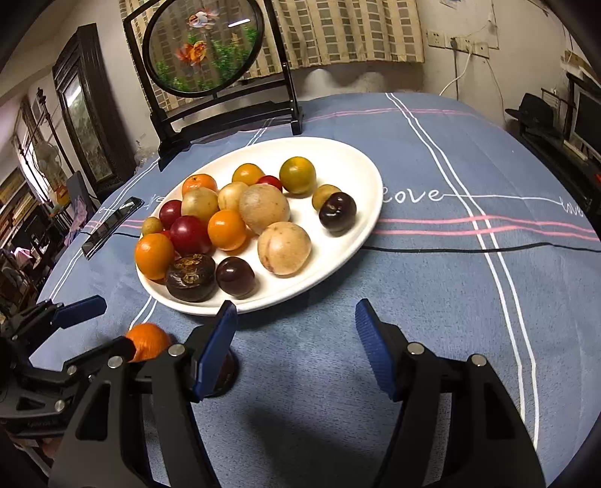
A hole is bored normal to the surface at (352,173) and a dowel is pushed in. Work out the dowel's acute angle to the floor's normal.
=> about 37 deg
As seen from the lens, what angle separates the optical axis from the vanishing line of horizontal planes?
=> about 46 deg
